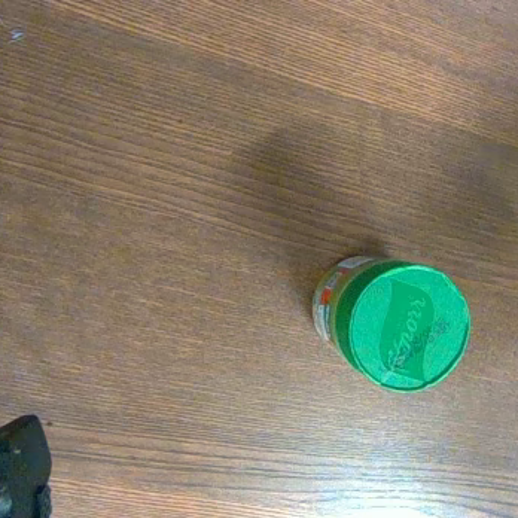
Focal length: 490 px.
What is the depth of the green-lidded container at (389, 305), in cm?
24.9
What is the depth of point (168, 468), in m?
0.312
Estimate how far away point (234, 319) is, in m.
0.313
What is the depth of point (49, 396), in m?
0.295
